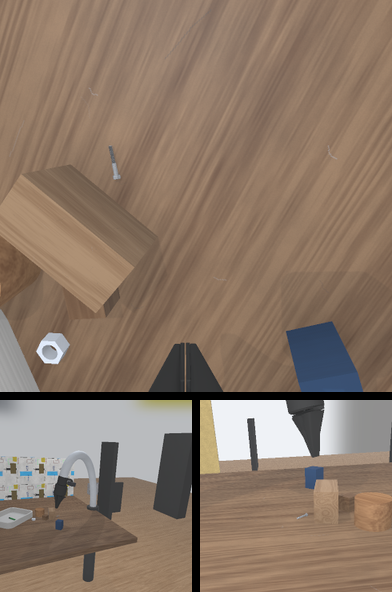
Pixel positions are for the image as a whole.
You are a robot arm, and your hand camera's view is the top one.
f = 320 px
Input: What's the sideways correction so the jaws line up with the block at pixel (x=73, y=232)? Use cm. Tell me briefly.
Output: Approximately 6.1 cm to the left.
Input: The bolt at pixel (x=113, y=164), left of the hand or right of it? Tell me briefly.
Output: From what I can see, left.
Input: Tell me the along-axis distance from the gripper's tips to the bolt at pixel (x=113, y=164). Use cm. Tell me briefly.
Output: The bolt at pixel (x=113, y=164) is 8.5 cm ahead.
